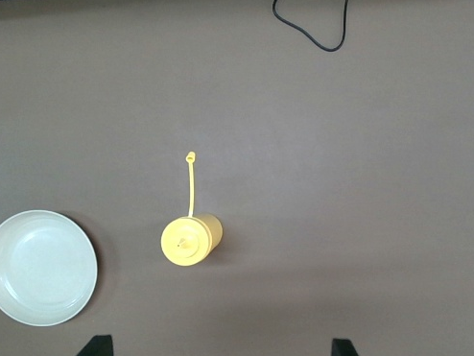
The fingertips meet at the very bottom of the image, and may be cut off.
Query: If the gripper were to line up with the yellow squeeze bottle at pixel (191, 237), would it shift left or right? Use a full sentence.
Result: Aligning the TCP with the yellow squeeze bottle at pixel (191, 237) requires a shift to the left.
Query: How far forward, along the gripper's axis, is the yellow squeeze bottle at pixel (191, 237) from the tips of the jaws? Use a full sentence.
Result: Projected onto the approach axis, the distance from the fingertips to the yellow squeeze bottle at pixel (191, 237) comes to 30.1 centimeters.
